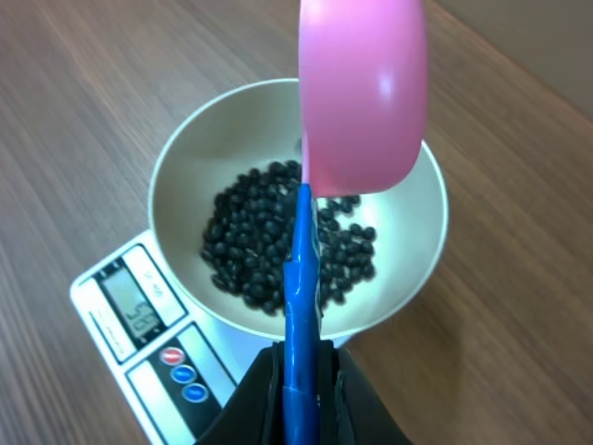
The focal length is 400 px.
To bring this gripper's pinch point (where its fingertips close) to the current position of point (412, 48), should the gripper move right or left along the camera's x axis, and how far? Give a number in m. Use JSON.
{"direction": "right", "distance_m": 0.028}

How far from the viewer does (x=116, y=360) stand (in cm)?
26.7

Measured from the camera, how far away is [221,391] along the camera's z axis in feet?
0.835

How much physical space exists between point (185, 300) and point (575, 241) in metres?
0.317

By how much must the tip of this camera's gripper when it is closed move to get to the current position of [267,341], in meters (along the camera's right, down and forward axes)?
(-0.021, 0.044, 0.171)

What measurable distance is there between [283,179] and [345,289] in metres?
0.092

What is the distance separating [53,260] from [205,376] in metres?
0.157

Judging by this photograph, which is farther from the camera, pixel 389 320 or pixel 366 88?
pixel 389 320

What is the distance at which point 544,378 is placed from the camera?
28.1cm

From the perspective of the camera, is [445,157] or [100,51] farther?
[100,51]

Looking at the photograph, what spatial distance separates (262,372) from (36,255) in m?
0.306

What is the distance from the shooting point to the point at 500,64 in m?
0.416

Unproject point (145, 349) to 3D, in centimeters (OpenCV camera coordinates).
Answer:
(-10.0, 8.4, 26.8)

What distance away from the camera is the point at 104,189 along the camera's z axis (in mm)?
341

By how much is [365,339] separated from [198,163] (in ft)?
0.559

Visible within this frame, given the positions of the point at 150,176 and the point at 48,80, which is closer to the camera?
the point at 150,176

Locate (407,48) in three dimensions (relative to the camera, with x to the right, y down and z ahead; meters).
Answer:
(0.029, -0.046, 0.104)

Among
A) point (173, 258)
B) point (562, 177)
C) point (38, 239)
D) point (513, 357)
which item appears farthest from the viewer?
point (562, 177)

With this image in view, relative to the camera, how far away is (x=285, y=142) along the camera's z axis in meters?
0.296

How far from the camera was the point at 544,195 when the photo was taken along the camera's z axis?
0.347m

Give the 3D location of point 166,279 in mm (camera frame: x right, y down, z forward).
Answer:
(-91, 40, 284)

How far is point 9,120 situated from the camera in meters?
0.370

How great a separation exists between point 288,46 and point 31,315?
0.337 meters

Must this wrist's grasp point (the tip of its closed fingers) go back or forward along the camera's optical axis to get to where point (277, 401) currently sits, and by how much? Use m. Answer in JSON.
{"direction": "back", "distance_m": 0.020}

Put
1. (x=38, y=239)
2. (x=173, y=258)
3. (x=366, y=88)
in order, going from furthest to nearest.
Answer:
(x=38, y=239) > (x=173, y=258) > (x=366, y=88)

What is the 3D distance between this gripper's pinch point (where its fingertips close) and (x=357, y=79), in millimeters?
75

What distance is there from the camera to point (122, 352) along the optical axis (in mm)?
268
